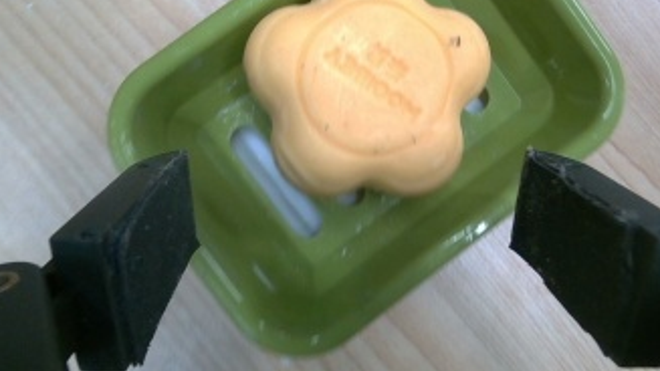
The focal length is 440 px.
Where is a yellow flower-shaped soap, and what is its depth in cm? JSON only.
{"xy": [368, 61], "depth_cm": 10.7}
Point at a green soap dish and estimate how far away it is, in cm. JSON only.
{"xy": [303, 289], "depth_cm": 13.2}
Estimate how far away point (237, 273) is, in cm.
11.6
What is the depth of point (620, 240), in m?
0.07
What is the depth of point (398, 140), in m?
0.11
